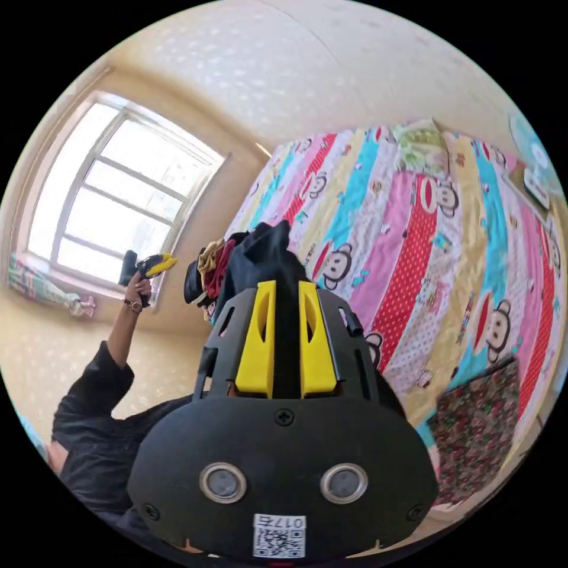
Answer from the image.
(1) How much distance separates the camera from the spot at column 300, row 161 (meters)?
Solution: 0.877
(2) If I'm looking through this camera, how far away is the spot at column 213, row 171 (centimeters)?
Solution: 124.2
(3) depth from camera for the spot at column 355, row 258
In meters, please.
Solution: 0.537
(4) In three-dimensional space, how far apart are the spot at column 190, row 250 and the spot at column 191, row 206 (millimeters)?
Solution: 413
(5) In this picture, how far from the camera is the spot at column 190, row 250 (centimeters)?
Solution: 141.0
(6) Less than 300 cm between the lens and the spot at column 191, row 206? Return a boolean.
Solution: true
